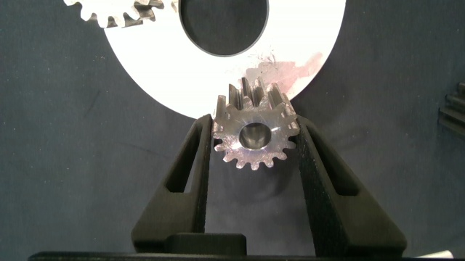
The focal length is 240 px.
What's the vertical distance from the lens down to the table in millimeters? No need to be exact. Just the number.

155

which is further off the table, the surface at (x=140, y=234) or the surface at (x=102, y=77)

surface at (x=140, y=234)

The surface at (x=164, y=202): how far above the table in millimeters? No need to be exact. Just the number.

99

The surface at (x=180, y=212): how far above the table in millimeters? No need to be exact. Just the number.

103

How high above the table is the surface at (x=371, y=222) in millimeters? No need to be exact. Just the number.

108

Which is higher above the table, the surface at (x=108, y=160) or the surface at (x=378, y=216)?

surface at (x=378, y=216)

